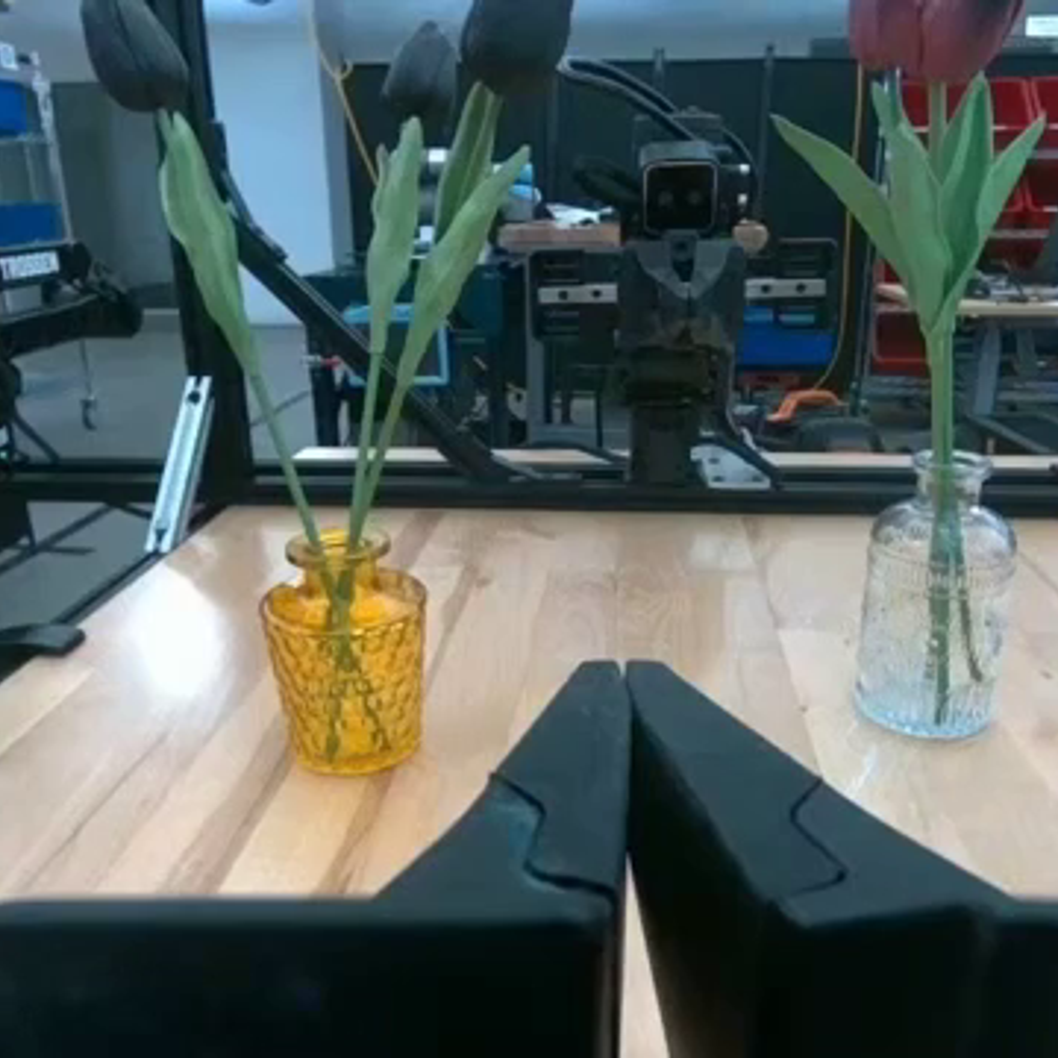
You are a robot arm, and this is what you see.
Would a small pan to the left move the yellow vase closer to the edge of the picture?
no
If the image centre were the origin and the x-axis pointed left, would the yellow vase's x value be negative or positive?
positive
